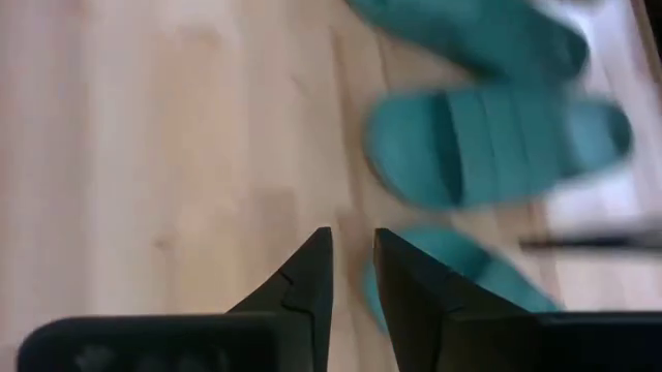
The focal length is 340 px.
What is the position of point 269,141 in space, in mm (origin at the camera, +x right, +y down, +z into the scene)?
(-45, -32, 254)

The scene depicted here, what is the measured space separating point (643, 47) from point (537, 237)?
0.284m

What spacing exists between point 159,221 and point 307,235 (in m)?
0.102

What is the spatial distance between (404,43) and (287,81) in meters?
0.116

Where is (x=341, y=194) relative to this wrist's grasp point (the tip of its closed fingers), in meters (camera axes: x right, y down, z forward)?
(-0.001, -0.009, 0.153)

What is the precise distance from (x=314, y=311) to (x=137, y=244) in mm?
199

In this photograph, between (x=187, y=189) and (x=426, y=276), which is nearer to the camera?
(x=426, y=276)

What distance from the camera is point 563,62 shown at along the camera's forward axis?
0.992 feet

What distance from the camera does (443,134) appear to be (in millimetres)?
255

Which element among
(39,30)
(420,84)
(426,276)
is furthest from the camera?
(420,84)

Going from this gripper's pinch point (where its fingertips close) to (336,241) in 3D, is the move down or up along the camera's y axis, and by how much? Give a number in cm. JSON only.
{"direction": "down", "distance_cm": 2.5}

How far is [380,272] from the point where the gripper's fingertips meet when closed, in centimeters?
1.7

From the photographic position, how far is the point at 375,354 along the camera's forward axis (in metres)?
0.250

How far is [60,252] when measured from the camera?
20.6 cm

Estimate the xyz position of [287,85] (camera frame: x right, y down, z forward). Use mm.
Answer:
(-34, -77, 265)

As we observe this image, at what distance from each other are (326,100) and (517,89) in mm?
156

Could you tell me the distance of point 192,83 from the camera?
0.803 ft

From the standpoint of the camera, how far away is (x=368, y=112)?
28.0 cm

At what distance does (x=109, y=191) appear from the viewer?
0.219 metres

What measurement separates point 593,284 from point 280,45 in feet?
1.169

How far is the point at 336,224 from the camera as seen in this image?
10.11 inches

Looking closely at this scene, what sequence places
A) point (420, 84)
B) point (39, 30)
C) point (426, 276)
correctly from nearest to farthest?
point (426, 276) → point (39, 30) → point (420, 84)

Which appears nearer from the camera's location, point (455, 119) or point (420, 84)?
point (455, 119)

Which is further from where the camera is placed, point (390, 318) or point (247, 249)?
point (247, 249)

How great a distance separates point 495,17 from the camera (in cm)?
29.9

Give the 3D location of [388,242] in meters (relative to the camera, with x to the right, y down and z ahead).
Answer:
(0.016, 0.016, 0.092)

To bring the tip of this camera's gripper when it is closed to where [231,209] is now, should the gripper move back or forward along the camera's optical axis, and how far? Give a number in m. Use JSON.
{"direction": "forward", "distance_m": 0.129}
